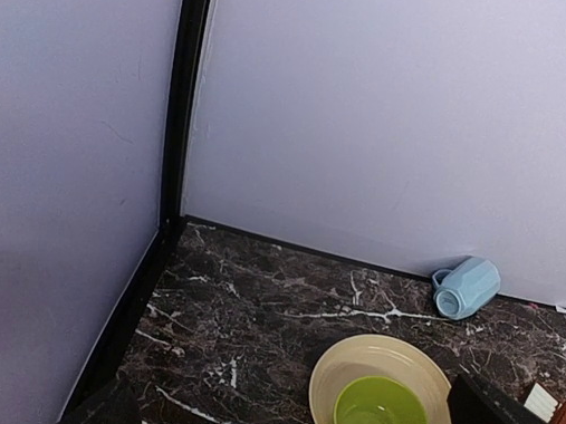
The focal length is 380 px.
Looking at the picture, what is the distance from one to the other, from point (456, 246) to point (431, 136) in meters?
0.216

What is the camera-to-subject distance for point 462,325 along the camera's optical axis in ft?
1.880

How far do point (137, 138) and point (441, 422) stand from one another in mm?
518

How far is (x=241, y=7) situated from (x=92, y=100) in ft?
0.832

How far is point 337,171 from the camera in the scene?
571 millimetres

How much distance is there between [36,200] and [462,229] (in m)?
0.607

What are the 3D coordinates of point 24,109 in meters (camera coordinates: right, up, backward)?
(-0.176, 0.068, -0.213)

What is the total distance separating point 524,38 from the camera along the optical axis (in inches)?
16.38

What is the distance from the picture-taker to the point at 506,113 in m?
0.481

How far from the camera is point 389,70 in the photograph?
1.565 feet

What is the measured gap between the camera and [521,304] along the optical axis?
0.647 metres

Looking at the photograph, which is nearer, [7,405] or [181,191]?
[7,405]

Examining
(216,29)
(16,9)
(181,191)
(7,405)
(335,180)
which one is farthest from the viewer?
(181,191)

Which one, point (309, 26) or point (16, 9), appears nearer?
point (16, 9)

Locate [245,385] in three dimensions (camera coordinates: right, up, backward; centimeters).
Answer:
(-4.5, -20.4, -41.7)

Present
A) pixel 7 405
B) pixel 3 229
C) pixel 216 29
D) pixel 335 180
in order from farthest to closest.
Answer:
pixel 335 180 → pixel 216 29 → pixel 7 405 → pixel 3 229

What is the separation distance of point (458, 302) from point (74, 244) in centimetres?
52.6

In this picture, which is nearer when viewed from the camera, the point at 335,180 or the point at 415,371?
the point at 415,371

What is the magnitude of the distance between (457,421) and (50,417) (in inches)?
16.84

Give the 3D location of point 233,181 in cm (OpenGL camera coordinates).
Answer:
(-7.8, 4.9, -60.4)

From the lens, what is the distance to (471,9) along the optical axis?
410 millimetres

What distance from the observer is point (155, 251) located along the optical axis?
0.604 m

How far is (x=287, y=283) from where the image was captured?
1.850 feet
